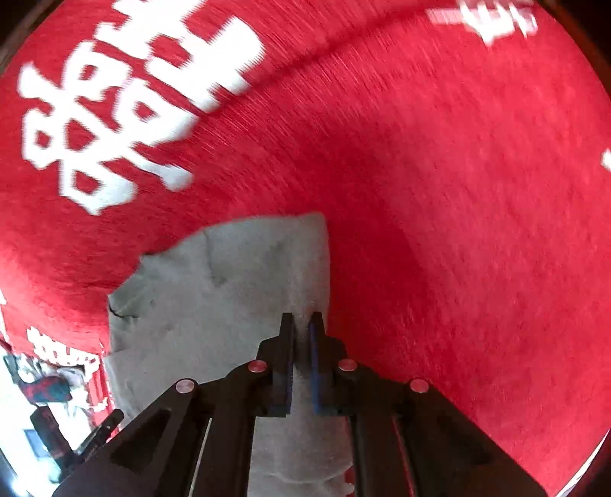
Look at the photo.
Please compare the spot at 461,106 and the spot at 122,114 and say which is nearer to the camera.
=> the spot at 122,114
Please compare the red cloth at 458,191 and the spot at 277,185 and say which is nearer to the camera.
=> the red cloth at 458,191
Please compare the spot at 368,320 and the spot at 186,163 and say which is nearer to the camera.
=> the spot at 368,320
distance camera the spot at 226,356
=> 16.2 cm
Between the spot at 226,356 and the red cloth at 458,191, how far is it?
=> 21.2 cm
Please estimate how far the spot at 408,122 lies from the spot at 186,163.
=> 19.2 cm
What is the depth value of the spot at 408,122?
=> 15.5 cm
